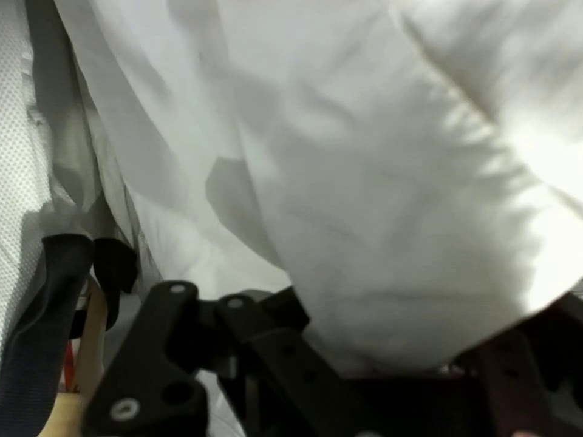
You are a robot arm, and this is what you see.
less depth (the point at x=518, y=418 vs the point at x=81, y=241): The point at x=518, y=418.
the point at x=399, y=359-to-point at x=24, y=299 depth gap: 12.4 cm.
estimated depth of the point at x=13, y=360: 20.9 cm.
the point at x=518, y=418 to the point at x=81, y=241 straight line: 24.7 cm.
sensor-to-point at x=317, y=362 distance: 9.1 cm.
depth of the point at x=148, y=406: 8.3 cm.
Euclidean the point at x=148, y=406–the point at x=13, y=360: 17.0 cm.
